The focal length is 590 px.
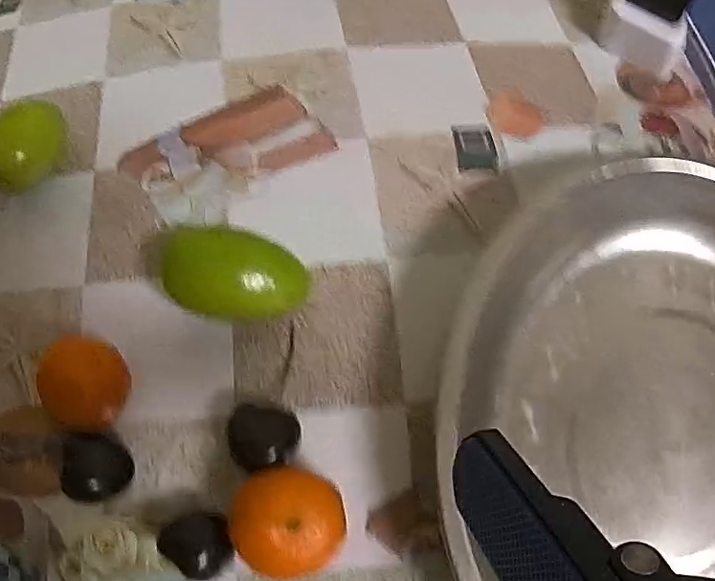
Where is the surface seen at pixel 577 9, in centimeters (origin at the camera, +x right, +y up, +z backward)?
(14.6, 16.6, -31.7)

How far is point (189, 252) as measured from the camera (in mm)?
213

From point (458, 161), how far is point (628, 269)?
0.310ft

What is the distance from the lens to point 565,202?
0.753 ft

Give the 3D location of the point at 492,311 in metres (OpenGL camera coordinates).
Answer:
(0.051, -0.008, -0.216)

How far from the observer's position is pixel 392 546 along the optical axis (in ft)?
0.68

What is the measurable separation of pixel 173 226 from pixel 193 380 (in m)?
0.07

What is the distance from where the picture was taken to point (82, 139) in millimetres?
269

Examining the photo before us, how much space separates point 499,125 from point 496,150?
1.5 cm

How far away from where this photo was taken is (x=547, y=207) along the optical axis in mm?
225

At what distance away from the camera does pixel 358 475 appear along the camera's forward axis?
216mm

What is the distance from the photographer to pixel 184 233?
0.22 meters

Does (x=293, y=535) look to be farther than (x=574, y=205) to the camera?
No

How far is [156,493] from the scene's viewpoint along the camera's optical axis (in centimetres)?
20.8

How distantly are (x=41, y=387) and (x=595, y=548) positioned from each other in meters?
0.19

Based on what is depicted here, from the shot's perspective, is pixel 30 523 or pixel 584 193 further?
pixel 584 193

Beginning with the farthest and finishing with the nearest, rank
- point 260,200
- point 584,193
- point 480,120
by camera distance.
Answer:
point 480,120 > point 260,200 > point 584,193

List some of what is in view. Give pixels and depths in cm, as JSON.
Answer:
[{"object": "dark fruit", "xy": [193, 547], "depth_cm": 18.5}, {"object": "orange", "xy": [286, 521], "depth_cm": 17.7}, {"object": "steel bowl", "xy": [662, 412], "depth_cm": 22.9}]
